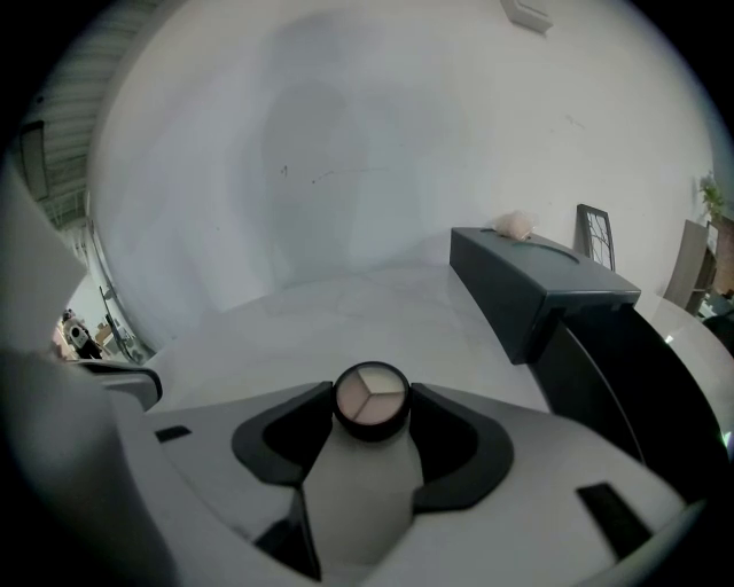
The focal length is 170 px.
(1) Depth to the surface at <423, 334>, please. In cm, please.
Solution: 16.4 cm
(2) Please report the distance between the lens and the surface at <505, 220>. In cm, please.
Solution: 19.9 cm
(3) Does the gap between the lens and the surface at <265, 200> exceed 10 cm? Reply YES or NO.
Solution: YES
